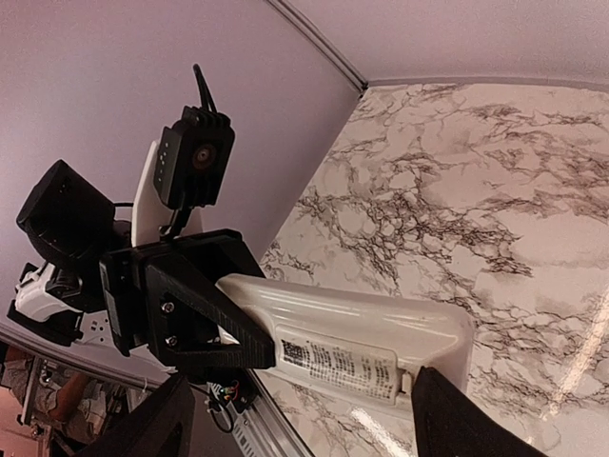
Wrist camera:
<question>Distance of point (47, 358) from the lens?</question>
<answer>616 mm.</answer>
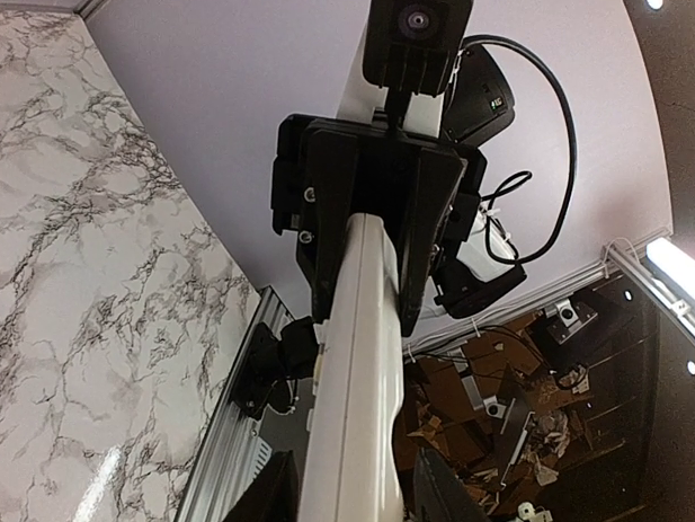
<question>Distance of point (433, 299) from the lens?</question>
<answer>540 mm.</answer>
